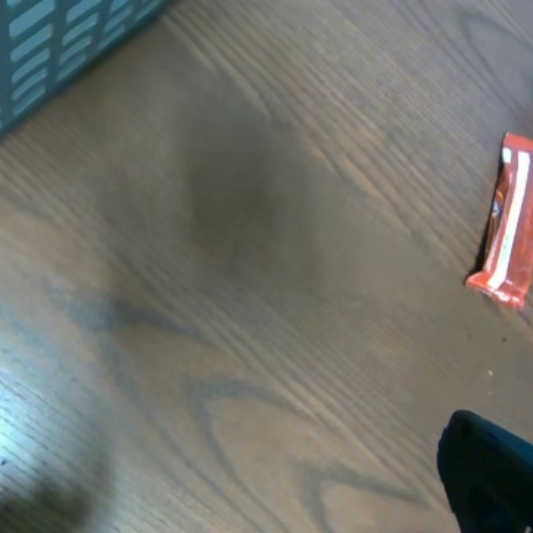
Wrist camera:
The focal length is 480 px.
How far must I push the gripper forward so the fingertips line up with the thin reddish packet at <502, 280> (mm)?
The forward offset of the thin reddish packet at <502, 280> from the gripper's fingertips along the tool axis is 316 mm.
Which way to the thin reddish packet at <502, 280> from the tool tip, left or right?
Compared with the jaws, the thin reddish packet at <502, 280> is off to the right.
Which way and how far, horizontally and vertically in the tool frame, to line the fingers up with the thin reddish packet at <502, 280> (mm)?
The sideways and vertical offset from the gripper's axis to the thin reddish packet at <502, 280> is 269 mm to the right and 131 mm down.
